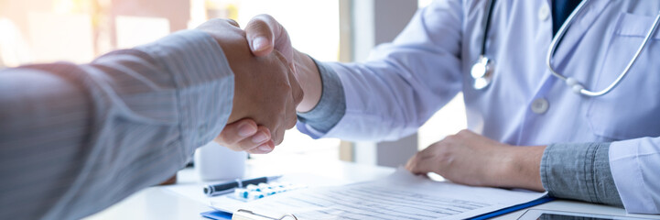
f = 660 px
1. will need to grip the pen, how wide is it
Approx. 9 mm.
2. At what distance from the camera does the pen appear?
Approx. 828 mm.
3. how far the white bottle at (219,162) from the blister pack of pills at (264,190)
Approx. 148 mm.
